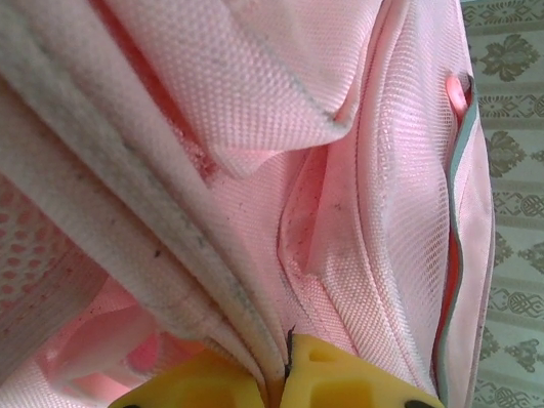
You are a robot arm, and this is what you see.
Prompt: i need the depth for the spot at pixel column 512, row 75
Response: 58.0 cm.

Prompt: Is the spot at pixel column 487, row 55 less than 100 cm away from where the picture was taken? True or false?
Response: True.

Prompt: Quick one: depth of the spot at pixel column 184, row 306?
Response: 6.2 cm.

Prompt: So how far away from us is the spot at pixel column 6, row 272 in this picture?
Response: 7.0 cm.

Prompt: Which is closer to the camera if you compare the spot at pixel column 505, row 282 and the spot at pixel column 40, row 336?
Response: The spot at pixel column 40, row 336.

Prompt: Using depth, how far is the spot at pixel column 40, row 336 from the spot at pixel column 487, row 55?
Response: 68.4 cm.

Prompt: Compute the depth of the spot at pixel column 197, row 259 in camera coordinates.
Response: 6.0 cm.

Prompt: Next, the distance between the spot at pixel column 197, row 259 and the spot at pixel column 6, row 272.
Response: 3.8 cm.

